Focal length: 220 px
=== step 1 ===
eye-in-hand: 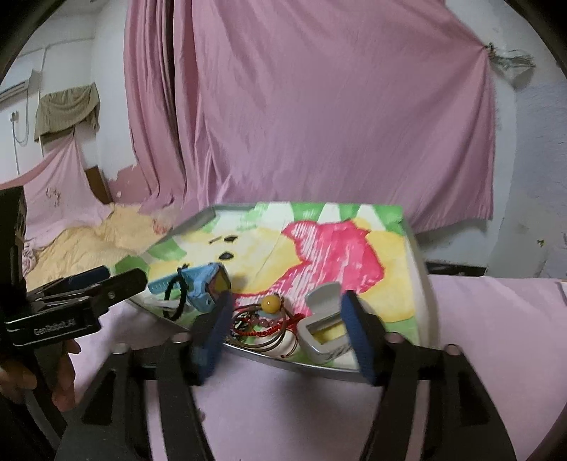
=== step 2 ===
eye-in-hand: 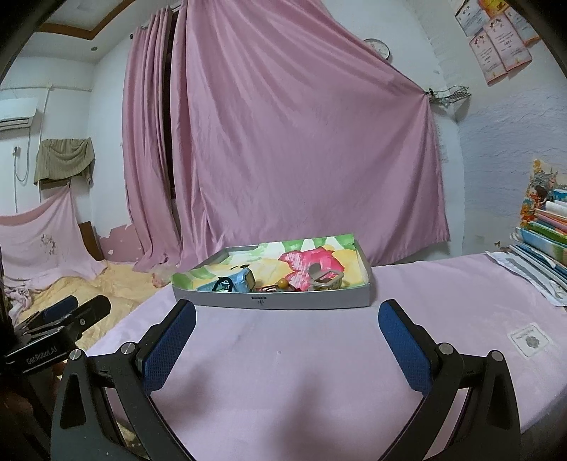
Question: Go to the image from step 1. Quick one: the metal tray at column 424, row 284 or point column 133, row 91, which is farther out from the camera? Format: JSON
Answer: {"answer": "point column 133, row 91"}

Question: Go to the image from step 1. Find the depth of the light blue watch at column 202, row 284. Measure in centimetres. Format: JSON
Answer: {"answer_cm": 19.2}

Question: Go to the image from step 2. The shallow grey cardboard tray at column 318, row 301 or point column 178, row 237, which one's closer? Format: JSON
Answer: {"answer": "shallow grey cardboard tray at column 318, row 301"}

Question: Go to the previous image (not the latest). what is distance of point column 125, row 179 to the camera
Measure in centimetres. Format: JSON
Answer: {"answer_cm": 162.9}

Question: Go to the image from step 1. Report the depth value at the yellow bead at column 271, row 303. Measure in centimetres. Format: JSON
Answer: {"answer_cm": 18.7}

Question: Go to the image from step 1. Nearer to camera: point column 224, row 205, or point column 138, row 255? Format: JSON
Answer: {"answer": "point column 138, row 255"}

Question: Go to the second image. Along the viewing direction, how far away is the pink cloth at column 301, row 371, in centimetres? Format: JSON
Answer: {"answer_cm": 19.6}

